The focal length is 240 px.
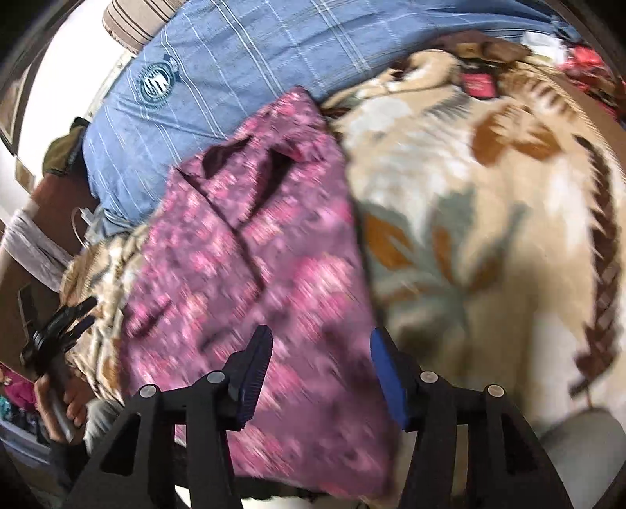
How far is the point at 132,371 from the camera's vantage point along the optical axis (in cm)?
22.1

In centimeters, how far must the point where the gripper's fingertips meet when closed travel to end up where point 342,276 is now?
4.1

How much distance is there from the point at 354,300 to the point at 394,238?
0.06 metres

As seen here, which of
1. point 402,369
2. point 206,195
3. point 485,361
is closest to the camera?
point 402,369

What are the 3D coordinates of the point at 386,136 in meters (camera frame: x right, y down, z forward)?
(0.063, -0.118, 0.189)

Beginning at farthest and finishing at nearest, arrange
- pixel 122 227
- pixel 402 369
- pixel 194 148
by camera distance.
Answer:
pixel 122 227
pixel 194 148
pixel 402 369

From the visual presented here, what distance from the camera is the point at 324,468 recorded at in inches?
4.41

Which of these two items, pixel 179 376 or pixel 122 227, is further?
pixel 122 227

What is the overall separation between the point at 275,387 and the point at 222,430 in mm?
110

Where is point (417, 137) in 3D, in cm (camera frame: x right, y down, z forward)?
(9.1, -11.9, 18.3)

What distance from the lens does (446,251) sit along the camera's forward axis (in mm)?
149

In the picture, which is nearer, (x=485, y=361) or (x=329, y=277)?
(x=485, y=361)

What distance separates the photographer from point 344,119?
0.32 m

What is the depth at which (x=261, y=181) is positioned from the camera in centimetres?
26.8

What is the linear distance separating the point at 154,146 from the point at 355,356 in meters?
0.63

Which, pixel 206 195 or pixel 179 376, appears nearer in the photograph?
pixel 179 376

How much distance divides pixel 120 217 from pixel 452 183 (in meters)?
0.83

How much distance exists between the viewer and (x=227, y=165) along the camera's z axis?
15.37 inches

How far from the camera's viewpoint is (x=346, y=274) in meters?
0.15

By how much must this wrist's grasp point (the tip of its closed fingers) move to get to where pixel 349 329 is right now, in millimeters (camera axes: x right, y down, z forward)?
(18, 0, 13)

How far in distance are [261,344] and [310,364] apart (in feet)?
0.20

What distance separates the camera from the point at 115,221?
1.826 ft

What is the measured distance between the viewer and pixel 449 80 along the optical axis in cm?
24.1

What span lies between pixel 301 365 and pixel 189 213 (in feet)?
1.08

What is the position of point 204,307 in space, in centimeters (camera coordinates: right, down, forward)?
(-10.1, 3.5, 19.7)

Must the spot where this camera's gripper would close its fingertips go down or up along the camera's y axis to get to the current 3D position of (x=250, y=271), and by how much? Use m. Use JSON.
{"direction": "up", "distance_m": 0.033}

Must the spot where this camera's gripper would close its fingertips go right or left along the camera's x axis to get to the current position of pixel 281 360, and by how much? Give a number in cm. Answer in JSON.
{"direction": "left", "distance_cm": 2.6}
